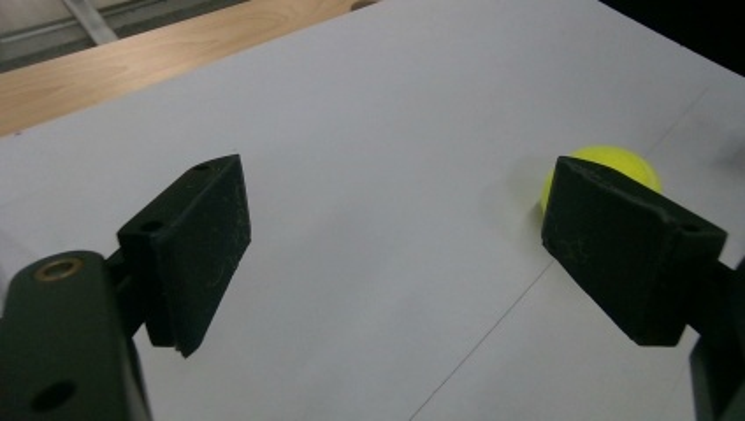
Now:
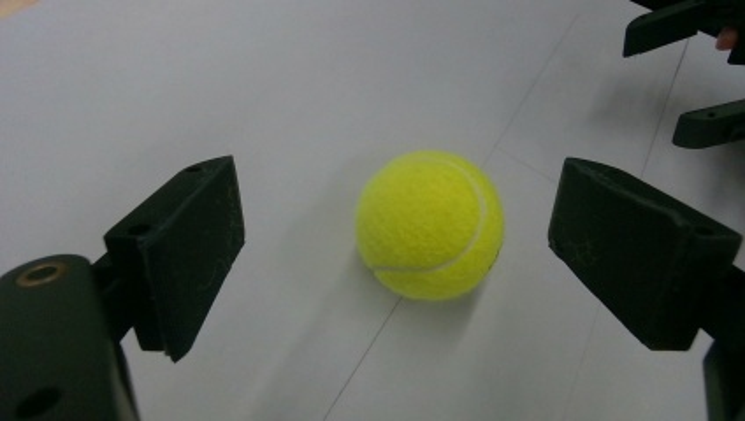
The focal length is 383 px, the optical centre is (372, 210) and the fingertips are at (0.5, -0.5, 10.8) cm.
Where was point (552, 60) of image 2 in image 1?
[683, 118]
